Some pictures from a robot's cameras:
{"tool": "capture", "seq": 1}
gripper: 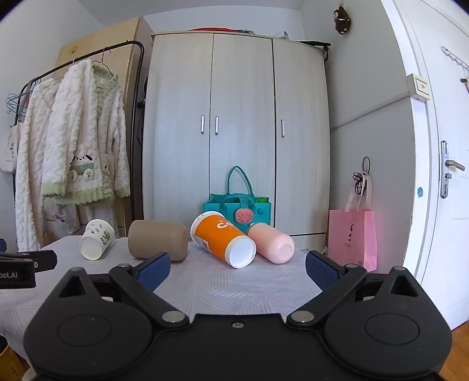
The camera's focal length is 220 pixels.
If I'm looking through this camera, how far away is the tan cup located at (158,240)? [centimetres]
37.3 cm

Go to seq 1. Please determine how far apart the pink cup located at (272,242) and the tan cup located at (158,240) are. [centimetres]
20.6 cm

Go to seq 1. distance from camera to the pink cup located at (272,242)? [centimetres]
39.5 cm

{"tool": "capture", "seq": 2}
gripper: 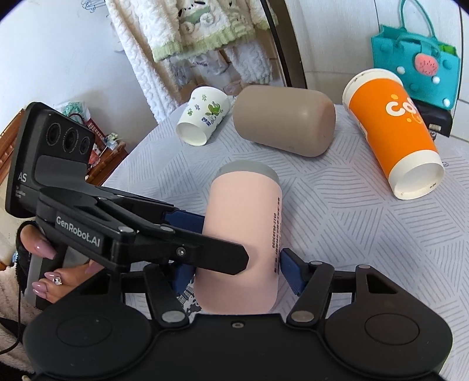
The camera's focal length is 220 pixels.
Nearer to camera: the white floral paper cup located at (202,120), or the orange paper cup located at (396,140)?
The orange paper cup

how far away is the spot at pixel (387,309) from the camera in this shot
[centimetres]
5.0 cm

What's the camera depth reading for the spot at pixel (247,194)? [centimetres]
14.2 cm

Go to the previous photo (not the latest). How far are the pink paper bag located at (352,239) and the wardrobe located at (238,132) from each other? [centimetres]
76.1 cm

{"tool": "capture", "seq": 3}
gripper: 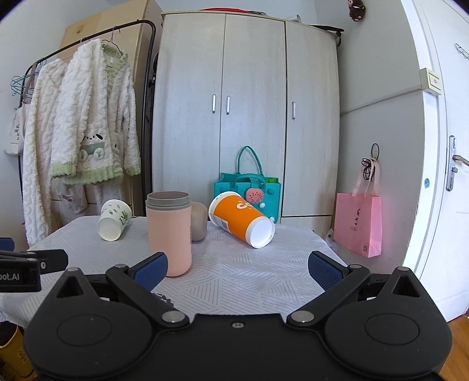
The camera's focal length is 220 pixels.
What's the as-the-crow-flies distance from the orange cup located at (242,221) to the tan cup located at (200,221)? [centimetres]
7.8 cm

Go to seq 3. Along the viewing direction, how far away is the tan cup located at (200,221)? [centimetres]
39.4 cm

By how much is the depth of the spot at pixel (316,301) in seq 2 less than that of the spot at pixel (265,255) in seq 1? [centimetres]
34.4 cm

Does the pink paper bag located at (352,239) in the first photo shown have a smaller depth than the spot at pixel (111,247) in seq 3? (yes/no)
No

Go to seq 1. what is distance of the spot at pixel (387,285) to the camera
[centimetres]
6.5 cm

